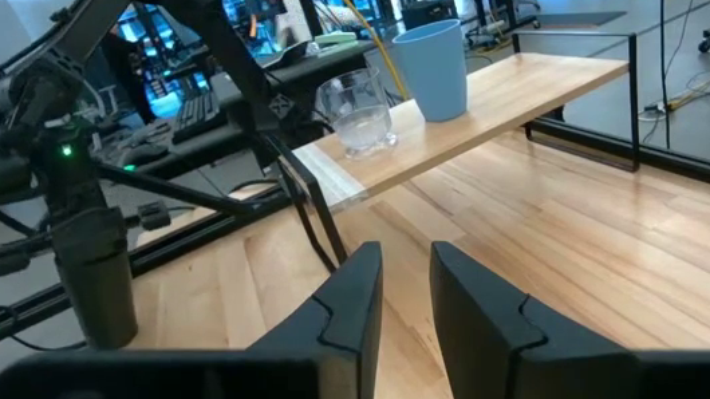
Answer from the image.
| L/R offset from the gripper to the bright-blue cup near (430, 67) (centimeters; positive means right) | +5.6 |
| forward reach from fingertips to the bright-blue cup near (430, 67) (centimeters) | 40.5 |
